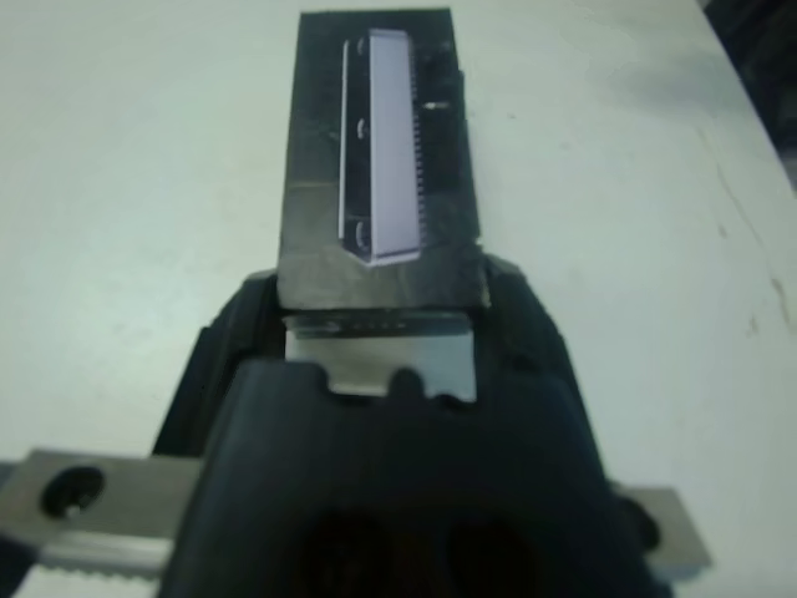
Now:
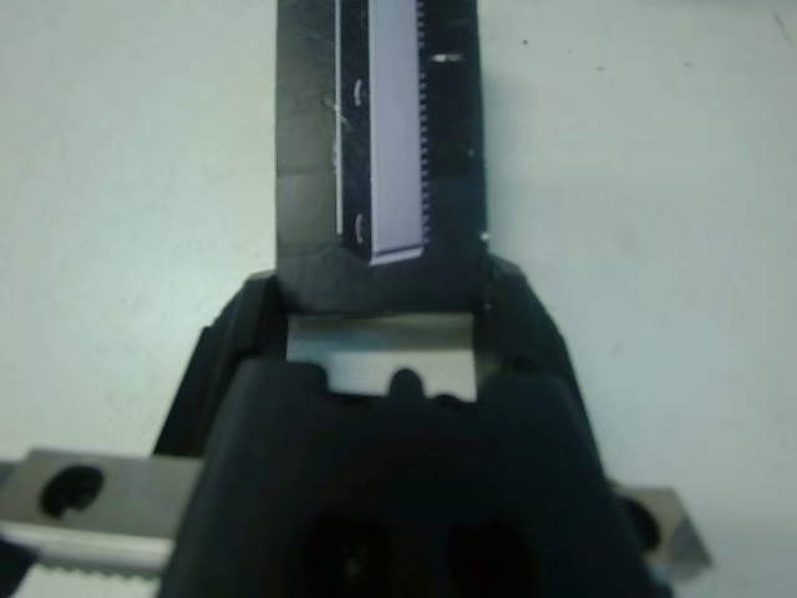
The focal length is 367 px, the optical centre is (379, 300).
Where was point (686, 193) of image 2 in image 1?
[615, 243]
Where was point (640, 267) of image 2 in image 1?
[579, 289]
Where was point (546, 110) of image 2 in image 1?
[519, 165]
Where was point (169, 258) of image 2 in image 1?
[196, 218]
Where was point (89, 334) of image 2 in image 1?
[107, 269]
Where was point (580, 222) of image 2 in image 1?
[538, 249]
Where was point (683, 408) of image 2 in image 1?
[603, 396]
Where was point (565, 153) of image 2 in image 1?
[531, 199]
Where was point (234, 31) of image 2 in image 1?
[278, 53]
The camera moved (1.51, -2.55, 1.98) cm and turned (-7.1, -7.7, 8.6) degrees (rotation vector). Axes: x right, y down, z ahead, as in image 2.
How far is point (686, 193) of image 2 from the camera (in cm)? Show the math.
Same point in image 1: (615, 243)
Lens distortion: small
With the camera's turn undone = (615, 243) rotated by (7.1, 7.7, -8.6) degrees = (685, 142)
Shift in y = 142 − 193 = -51 px
Pixels from centre = 142 − 300 = -158 px
Depth = (focal length × move down − pixels from centre × move ahead) ÷ shift = (367 × (-2.55) − (-158) × 1.98) ÷ (-51) = (-935.85 − (-312.84)) ÷ (-51) = -623.01 ÷ (-51) = 12.2 cm
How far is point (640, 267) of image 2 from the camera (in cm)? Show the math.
Same point in image 1: (579, 289)
Lens distortion: small
With the camera's turn undone = (579, 289) rotated by (7.1, 7.7, -8.6) degrees = (645, 203)
Shift in y = 203 − 267 = -64 px
Pixels from centre = 203 − 300 = -97 px
Depth = (focal length × move down − pixels from centre × move ahead) ÷ shift = (367 × (-2.55) − (-97) × 1.98) ÷ (-64) = (-935.85 − (-192.06)) ÷ (-64) = -743.79 ÷ (-64) = 11.6 cm
